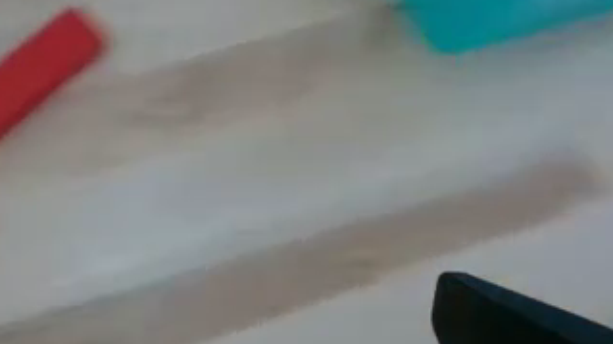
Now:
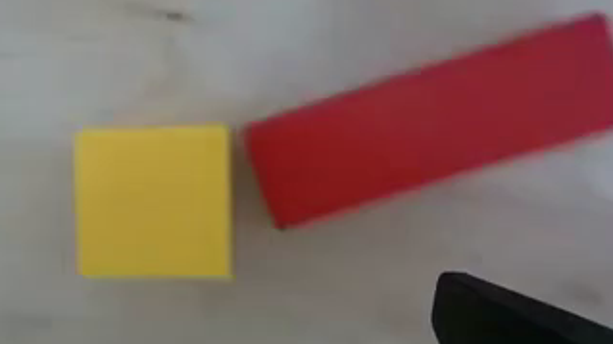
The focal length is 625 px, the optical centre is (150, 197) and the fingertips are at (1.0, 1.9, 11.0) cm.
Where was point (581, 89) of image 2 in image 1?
[79, 38]
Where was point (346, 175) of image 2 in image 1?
[4, 101]
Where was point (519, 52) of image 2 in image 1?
[48, 32]
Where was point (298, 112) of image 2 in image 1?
out of view
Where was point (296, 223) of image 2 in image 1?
out of view
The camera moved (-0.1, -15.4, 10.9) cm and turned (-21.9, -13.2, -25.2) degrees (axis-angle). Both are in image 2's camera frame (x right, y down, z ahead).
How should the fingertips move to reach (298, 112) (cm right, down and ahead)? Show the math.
Same point in image 1: out of view, so can't triangulate
Depth by eye ≈ 13.6 cm
Right of the camera = (x − centre x) × depth ÷ focal length = (298 − 150) × 13.6 ÷ 625 = 3.2 cm
Down from the camera = (y − centre y) × depth ÷ focal length = (112 − 197) × 13.6 ÷ 625 = -1.8 cm
Offset = (right, down, depth) − fingertips = (3.2, -1.8, 13.6) − (1.0, 1.9, 11.0) = (2.2, -3.7, 2.6) cm
Would the fingertips close on that exact spot? no
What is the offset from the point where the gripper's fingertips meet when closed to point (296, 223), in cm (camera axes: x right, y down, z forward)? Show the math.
Same point in image 1: out of view, so can't triangulate
Depth by eye ≈ 13.8 cm
Right of the camera = (x − centre x) × depth ÷ focal length = (296 − 150) × 13.8 ÷ 625 = 3.2 cm
Down from the camera = (y − centre y) × depth ÷ focal length = (223 − 197) × 13.8 ÷ 625 = 0.6 cm
Offset = (right, down, depth) − fingertips = (3.2, 0.6, 13.8) − (1.0, 1.9, 11.0) = (2.2, -1.3, 2.8) cm
Would the fingertips close on that exact spot? no
